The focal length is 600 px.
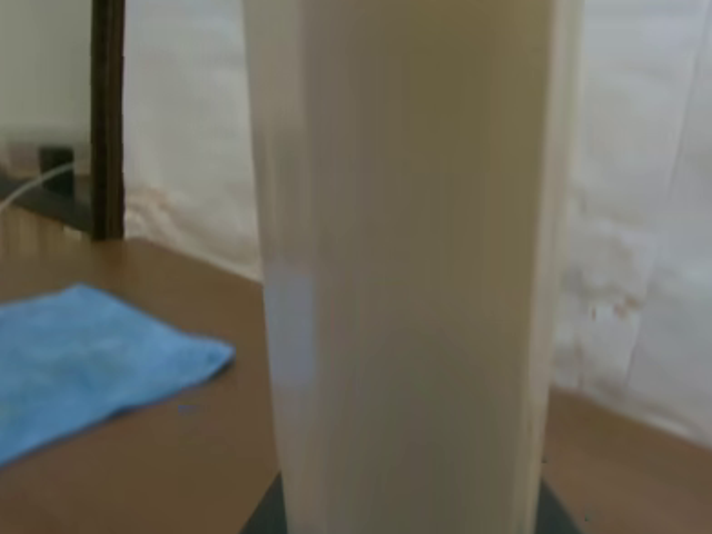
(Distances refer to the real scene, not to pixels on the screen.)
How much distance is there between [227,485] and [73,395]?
189mm

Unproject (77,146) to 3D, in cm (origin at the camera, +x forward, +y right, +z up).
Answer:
(163.0, -72.7, 31.7)

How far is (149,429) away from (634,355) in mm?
429

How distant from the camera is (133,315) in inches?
27.68

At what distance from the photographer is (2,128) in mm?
1658

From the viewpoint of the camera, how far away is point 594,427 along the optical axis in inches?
20.36

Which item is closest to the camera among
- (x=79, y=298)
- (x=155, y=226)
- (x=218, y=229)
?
(x=79, y=298)

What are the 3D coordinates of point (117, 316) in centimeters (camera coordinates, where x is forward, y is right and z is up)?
(69.6, -26.7, -5.7)

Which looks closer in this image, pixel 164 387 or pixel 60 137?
pixel 164 387

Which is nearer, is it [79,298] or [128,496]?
[128,496]

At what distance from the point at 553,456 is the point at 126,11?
0.94 m

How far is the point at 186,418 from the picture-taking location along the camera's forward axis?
507 mm

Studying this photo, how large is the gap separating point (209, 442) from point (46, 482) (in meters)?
0.11

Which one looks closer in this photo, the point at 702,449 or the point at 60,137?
the point at 702,449

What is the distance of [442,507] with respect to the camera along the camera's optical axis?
60 millimetres

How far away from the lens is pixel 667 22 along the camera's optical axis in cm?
48.2

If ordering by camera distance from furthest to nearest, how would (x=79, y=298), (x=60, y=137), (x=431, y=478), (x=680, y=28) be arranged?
(x=60, y=137)
(x=79, y=298)
(x=680, y=28)
(x=431, y=478)

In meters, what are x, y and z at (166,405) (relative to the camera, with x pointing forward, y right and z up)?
(0.525, -0.161, -0.119)

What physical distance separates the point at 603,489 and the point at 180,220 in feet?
2.40

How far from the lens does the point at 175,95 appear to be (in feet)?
3.06

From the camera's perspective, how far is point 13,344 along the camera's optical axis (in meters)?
0.62

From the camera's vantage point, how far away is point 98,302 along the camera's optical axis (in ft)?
2.41

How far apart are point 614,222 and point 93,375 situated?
1.638ft
